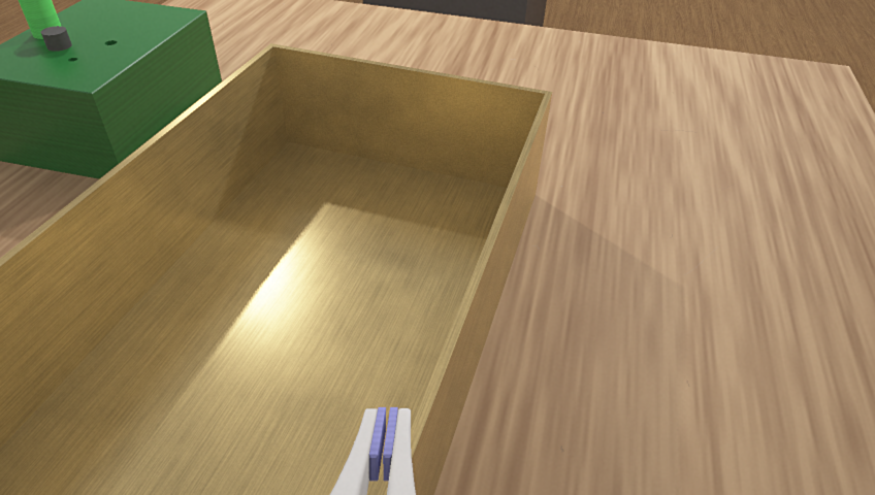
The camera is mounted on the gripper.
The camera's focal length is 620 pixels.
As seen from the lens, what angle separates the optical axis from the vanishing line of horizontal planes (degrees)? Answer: Approx. 42°.
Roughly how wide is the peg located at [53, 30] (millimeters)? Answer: Approx. 14 mm.
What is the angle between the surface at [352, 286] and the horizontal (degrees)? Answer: Approx. 0°.
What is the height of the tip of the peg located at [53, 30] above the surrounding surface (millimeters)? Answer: Approx. 10 mm.
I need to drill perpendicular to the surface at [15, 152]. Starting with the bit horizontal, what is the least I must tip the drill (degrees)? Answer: Approx. 0°.
